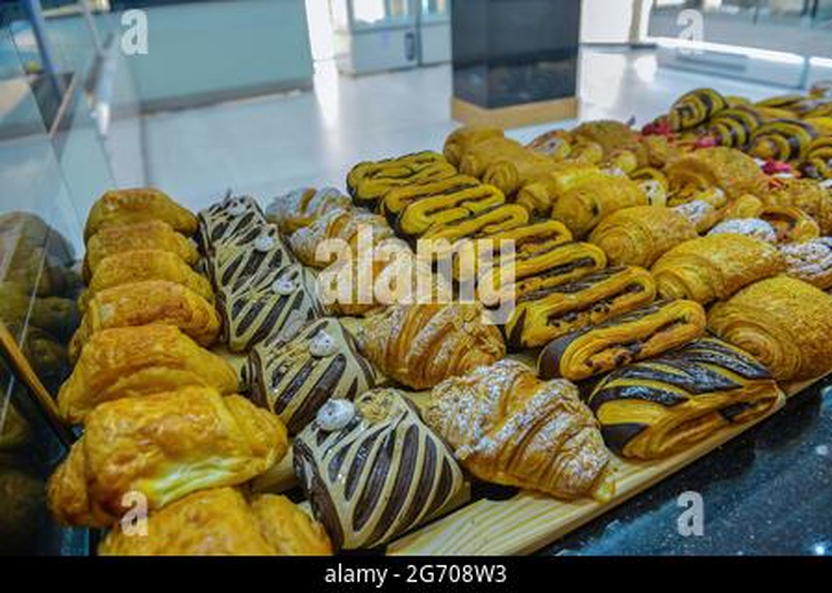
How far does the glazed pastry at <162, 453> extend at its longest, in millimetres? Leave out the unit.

121

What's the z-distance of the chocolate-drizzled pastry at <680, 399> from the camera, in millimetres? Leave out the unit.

445

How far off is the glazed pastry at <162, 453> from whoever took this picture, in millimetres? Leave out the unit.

390

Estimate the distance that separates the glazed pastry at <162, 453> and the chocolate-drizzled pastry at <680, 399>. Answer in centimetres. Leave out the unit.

28.7

